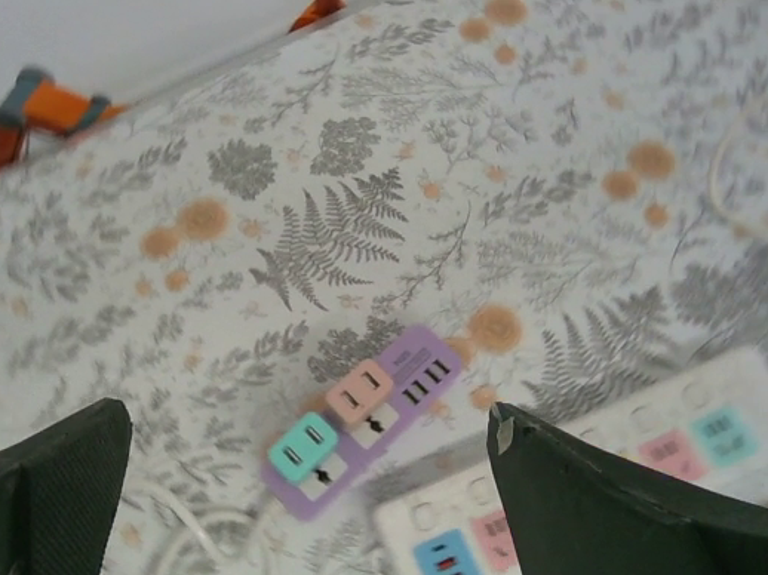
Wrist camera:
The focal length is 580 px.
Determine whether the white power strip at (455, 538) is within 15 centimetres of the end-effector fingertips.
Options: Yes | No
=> No
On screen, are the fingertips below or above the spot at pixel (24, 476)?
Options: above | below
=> above
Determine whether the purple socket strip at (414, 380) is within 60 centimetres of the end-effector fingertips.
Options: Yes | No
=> Yes
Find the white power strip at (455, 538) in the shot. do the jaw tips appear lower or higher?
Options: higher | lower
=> higher
